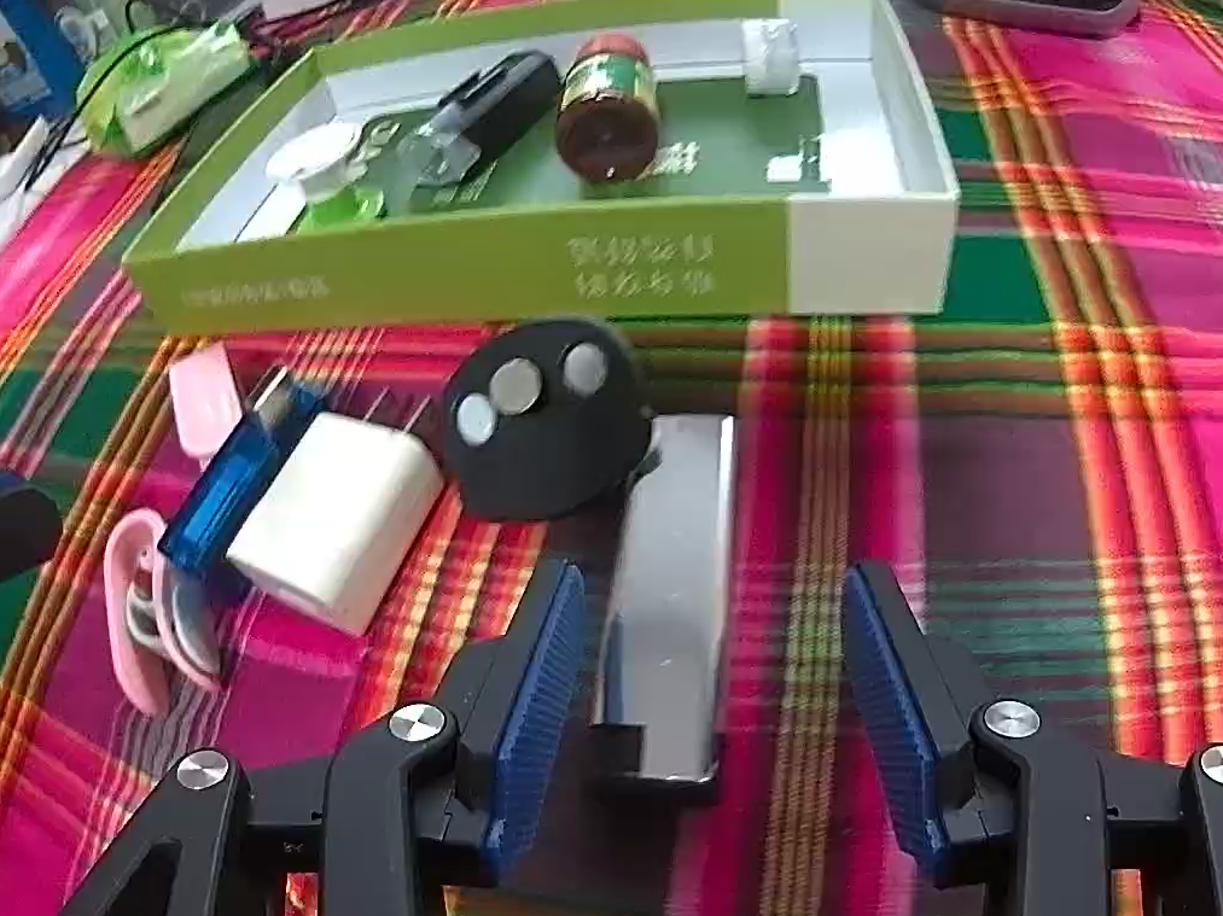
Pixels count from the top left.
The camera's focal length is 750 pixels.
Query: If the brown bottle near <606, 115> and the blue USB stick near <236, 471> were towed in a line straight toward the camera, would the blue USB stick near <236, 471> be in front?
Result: yes
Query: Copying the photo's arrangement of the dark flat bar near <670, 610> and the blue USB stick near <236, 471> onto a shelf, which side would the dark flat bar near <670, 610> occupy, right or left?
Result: right
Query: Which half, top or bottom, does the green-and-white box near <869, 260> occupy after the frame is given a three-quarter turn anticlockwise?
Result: bottom
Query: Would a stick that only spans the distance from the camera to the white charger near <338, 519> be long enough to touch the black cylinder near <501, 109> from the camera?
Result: no
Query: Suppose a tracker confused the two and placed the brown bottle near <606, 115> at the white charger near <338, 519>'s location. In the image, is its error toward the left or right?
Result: left
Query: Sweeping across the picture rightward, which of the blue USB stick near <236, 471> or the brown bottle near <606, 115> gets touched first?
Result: the blue USB stick
